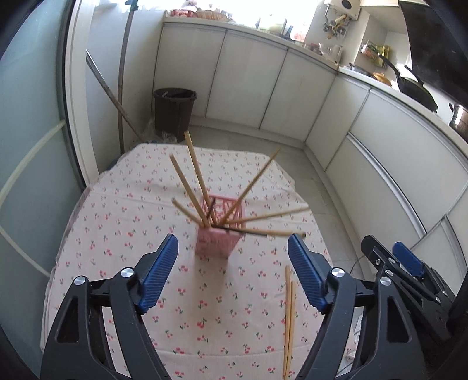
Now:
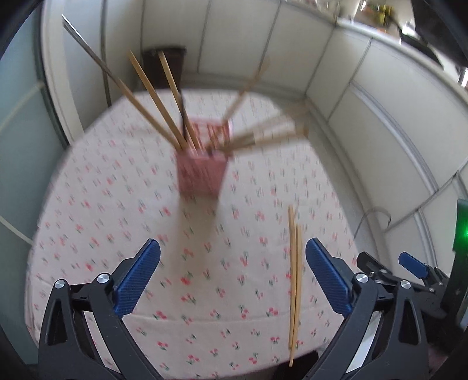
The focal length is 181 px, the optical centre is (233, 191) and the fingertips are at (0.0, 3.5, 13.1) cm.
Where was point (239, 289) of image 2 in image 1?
[243, 332]
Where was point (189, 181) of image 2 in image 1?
[205, 245]
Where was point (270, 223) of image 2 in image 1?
[270, 280]
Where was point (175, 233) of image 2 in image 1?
[191, 286]
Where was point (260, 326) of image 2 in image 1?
[259, 360]
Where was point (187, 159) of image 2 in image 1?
[207, 232]
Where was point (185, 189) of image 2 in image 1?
[200, 251]
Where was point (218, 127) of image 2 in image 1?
[232, 202]
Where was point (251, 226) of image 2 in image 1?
[254, 283]
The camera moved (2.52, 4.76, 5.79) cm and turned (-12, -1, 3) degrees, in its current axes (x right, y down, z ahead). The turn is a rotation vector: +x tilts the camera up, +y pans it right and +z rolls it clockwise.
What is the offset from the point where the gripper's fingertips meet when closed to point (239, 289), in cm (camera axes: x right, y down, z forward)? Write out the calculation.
Match in image 1: (243, 332)
Lens distortion: too large to triangulate
Depth: about 22.3 cm
Right of the camera: about 0.8 cm
Down from the camera: about 13.6 cm
Offset = (right, down, depth) - fingertips = (0.8, 13.6, 22.3) - (0.0, 3.5, 13.1) = (0.8, 10.1, 9.2) cm
Between the fingers? no
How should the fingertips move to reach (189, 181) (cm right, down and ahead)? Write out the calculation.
Match in image 1: (205, 245)
Lens distortion: too large to triangulate
Depth: about 25.8 cm
Right of the camera = (x - centre x) * depth / focal length = (189 - 233) * 25.8 / 181 = -6.3 cm
Down from the camera = (y - centre y) * depth / focal length = (181 - 191) * 25.8 / 181 = -1.4 cm
Offset = (right, down, depth) - fingertips = (-6.3, -1.4, 25.8) - (0.0, 3.5, 13.1) = (-6.3, -4.9, 12.7) cm
Between the fingers? no
